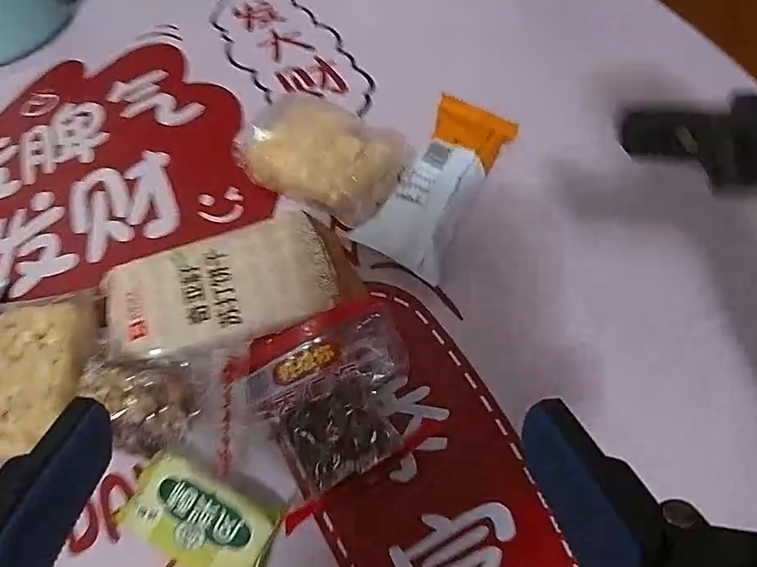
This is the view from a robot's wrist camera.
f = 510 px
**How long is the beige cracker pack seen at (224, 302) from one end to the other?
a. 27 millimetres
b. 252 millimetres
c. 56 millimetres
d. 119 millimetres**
d

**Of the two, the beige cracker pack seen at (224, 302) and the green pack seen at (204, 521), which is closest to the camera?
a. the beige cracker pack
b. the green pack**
b

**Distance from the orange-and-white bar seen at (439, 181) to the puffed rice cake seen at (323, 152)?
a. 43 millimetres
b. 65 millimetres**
b

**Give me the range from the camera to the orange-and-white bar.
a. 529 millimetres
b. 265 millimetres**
b

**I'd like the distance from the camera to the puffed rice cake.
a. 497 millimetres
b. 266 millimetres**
b

